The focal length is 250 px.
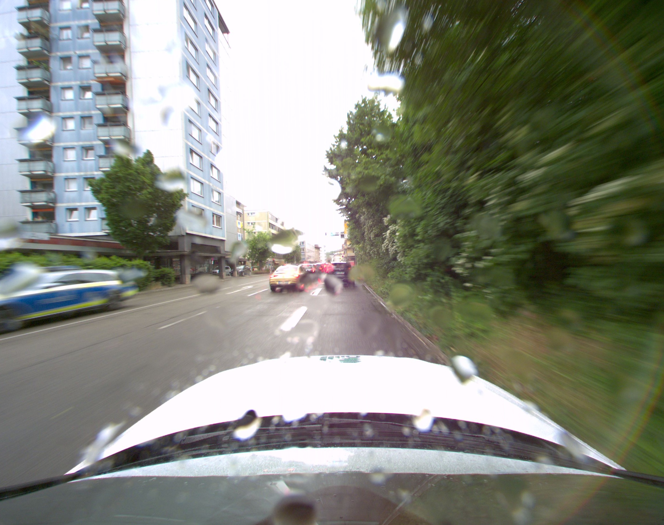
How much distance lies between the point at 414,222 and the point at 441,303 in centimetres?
204

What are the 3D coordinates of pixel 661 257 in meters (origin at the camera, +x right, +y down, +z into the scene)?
(2.09, -0.02, 1.60)

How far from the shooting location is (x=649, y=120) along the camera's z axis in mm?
1375

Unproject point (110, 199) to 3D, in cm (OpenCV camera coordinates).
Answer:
(-1485, -397, 1633)

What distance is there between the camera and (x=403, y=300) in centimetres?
676

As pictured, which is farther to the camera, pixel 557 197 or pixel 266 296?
pixel 266 296

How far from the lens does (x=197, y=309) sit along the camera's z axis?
8408mm

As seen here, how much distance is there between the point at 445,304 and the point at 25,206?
1395 inches

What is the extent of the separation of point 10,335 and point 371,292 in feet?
37.2

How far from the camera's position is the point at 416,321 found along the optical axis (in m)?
5.42

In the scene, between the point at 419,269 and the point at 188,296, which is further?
the point at 188,296

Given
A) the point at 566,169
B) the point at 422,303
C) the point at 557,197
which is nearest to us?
the point at 566,169

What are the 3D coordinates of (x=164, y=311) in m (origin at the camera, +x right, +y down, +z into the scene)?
(-5.84, 1.67, 8.41)

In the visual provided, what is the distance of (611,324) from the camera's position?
2.52m

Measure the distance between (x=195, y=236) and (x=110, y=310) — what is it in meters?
17.7

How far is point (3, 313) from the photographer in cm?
609

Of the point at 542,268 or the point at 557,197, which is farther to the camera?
the point at 542,268

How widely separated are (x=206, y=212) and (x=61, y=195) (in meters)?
12.2

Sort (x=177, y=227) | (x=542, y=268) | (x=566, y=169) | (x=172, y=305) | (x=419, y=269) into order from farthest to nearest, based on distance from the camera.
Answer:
(x=177, y=227) > (x=172, y=305) > (x=419, y=269) > (x=542, y=268) > (x=566, y=169)

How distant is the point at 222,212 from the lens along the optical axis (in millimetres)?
29915

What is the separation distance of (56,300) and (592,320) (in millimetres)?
11679

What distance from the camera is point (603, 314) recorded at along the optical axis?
9.02 ft

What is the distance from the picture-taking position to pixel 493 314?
3719 millimetres
